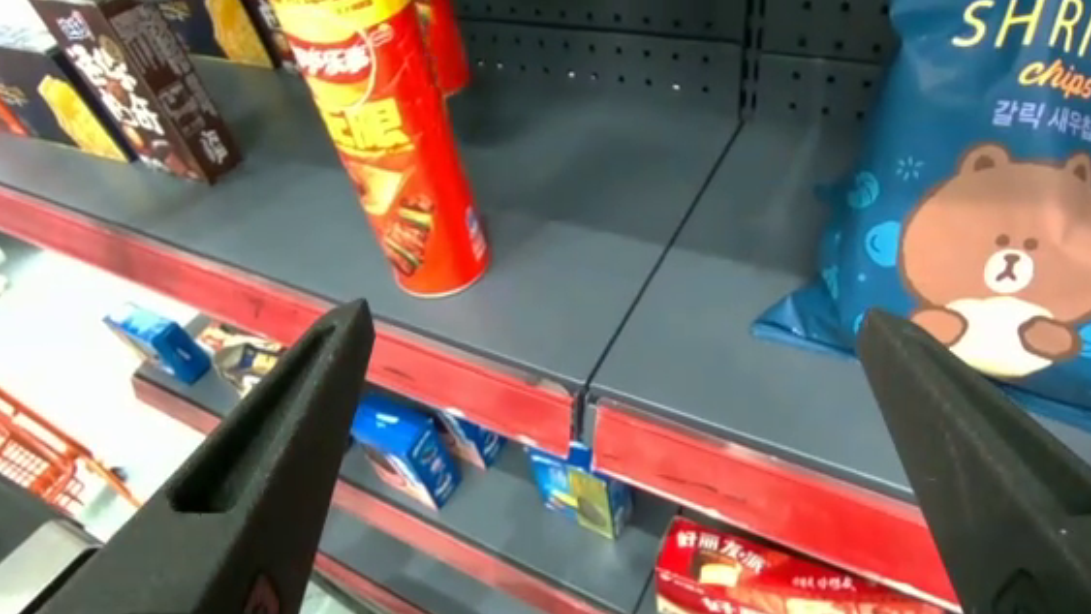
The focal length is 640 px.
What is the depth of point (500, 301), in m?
0.405
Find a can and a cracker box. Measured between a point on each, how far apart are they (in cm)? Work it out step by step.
Can: at (351, 31), depth ≈ 28.4 cm
Cracker box: at (119, 41), depth ≈ 45.5 cm
Offset across the image ≈ 24.0 cm
Depth offset = 45.5 - 28.4 = 17.1 cm
Straight-line distance = √(offset across the image² + depth offset²) = √(24.0² + 17.1²) = 29.5 cm
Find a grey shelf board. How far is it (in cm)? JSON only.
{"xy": [588, 161], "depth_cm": 48.7}
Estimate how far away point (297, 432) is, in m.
0.087
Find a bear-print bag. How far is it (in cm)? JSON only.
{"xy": [1010, 235], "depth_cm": 25.9}
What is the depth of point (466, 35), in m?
0.563
